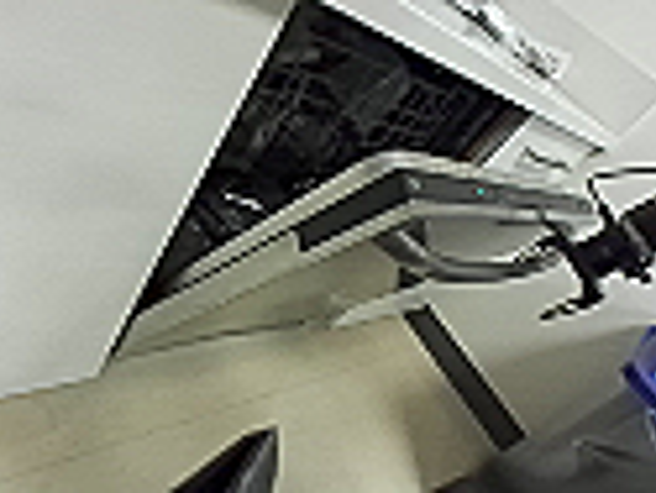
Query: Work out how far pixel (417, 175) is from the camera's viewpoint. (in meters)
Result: ~0.483m
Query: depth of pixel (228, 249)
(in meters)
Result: ~0.713m
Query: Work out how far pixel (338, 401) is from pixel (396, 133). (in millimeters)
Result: ~787mm
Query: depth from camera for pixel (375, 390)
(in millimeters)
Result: ~1419mm
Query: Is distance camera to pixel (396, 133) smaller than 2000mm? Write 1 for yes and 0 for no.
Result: 1
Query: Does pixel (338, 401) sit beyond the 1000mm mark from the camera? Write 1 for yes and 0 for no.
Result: 1
